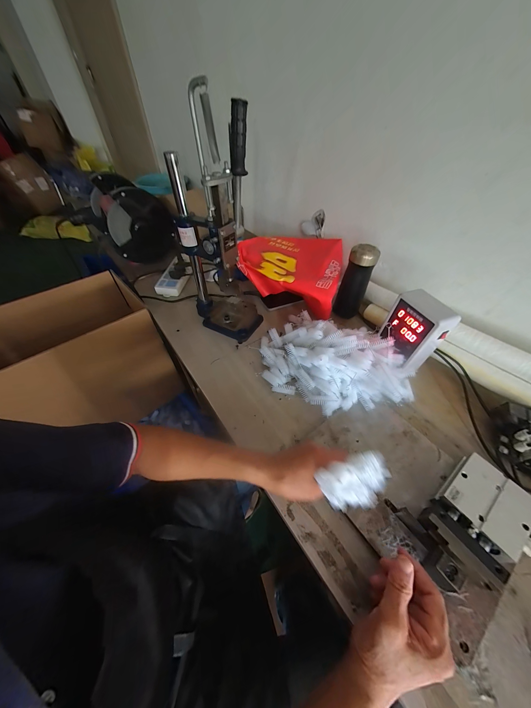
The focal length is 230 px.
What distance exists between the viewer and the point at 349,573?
1.069ft

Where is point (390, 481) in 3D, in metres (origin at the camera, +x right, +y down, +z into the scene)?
(0.219, 0.224, 0.397)

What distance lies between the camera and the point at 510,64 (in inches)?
16.31

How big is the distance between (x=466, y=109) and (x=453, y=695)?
0.94m

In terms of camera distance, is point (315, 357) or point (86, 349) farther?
point (86, 349)

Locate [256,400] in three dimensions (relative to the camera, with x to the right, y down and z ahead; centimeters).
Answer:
(-2.0, 10.4, 50.9)

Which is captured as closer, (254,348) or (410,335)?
(410,335)

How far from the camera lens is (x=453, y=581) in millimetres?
285

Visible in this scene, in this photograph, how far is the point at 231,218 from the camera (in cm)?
48.6

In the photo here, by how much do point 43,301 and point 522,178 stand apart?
4.182 feet

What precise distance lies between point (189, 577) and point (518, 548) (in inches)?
20.16

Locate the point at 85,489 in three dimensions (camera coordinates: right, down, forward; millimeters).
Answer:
(-202, 152, 254)

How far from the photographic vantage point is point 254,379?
542 millimetres

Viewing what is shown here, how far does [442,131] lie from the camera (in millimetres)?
499

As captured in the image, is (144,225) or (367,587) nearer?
(367,587)

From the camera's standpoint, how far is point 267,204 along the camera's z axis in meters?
1.06

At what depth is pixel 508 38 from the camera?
393 mm

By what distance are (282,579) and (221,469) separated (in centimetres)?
70.0

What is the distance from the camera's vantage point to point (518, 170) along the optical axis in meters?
0.42

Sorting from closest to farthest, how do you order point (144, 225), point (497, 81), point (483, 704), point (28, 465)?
point (28, 465), point (483, 704), point (497, 81), point (144, 225)

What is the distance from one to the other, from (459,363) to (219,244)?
60.4cm

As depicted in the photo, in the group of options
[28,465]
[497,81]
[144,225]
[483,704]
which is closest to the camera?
[28,465]

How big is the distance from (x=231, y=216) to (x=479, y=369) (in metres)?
0.64
